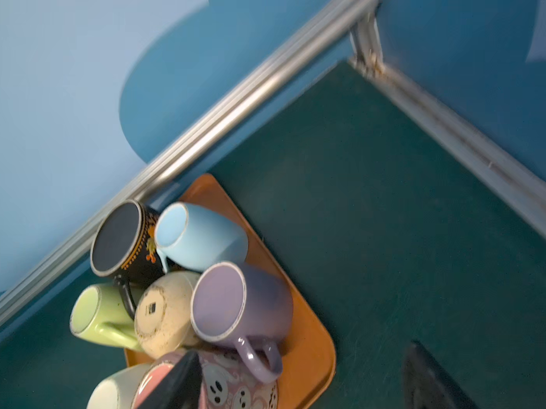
Approaching the lavender mug located at (248, 301) to sweep it over to the speckled cream mug located at (163, 314): come at it from the left or right, in camera terms?
right
Sweeping your gaze up the frame from its lower edge, which would you notice first, the pale blue mug located at (204, 237) or the pink mug located at (240, 406)?
the pink mug
Compared with the spot now at the image centre, does the speckled cream mug located at (163, 314) slip out of the picture earlier or later when the camera turns left?
later
In top-left-origin pixel coordinates, would checking whether the y of the speckled cream mug located at (163, 314) exceeds the y of the pale blue mug located at (204, 237) return true?
yes
